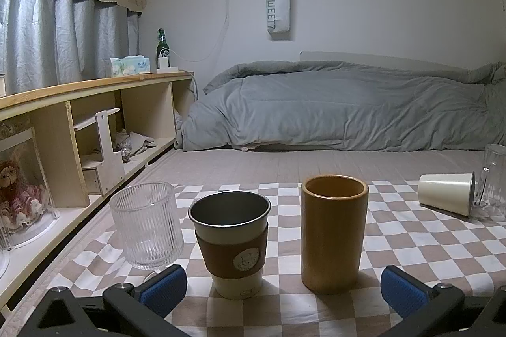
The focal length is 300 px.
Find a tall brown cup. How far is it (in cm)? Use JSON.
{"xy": [333, 233], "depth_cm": 29.1}
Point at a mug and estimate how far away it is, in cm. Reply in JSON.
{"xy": [497, 179], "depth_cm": 43.2}
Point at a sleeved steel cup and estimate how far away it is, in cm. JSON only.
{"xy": [230, 242], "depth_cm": 27.5}
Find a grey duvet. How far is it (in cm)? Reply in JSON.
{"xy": [363, 108], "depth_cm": 116.9}
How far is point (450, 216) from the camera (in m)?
0.48
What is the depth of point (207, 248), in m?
0.29
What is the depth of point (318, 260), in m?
0.31
